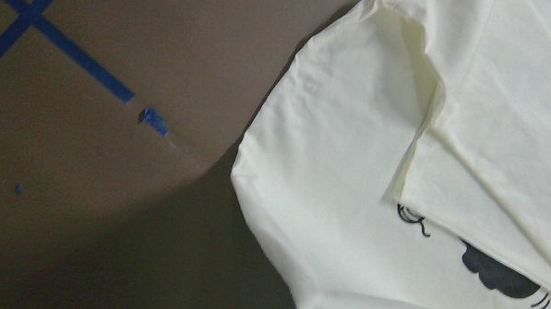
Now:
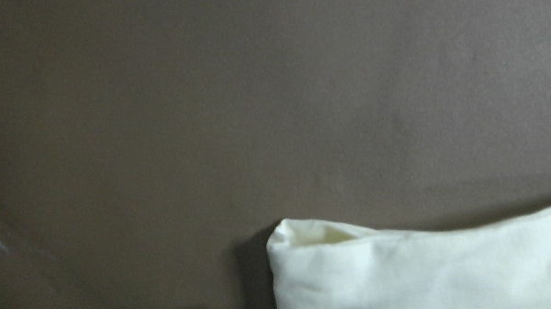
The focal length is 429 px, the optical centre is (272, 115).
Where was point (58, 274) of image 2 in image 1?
[198, 163]
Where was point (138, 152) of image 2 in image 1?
[234, 103]
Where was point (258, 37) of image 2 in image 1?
[288, 45]
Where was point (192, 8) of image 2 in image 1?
[256, 33]
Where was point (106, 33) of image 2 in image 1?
[216, 46]
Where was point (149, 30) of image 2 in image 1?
[236, 44]
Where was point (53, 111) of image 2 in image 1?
[193, 85]
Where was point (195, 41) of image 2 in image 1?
[258, 49]
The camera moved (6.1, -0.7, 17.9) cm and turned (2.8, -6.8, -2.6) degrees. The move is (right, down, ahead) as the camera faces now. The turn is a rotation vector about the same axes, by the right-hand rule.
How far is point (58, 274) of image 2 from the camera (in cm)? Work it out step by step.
Same point in image 1: (198, 163)
Lens distortion: small
With the camera's turn undone = (198, 163) rotated by (-2.8, 6.8, 2.6) degrees = (247, 181)
Shift in x = 247 - 58 = 189 px
Pixels from centre = 247 - 272 = -25 px
Depth = (focal length * move right - pixels from centre * move ahead) / shift = (429 * 6.1 - (-25) * 17.9) / 189 = (2616.9 - (-447.5)) / 189 = 3064.4 / 189 = 16.2 cm
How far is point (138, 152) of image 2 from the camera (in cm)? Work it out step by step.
Same point in image 1: (234, 103)
Lens distortion: small
With the camera's turn undone = (234, 103) rotated by (-2.8, 6.8, 2.6) degrees = (285, 123)
Shift in x = 285 - 138 = 147 px
Pixels from centre = 285 - 272 = 13 px
Depth = (focal length * move right - pixels from centre * move ahead) / shift = (429 * 6.1 - 13 * 17.9) / 147 = (2616.9 - 232.7) / 147 = 2384.2 / 147 = 16.2 cm
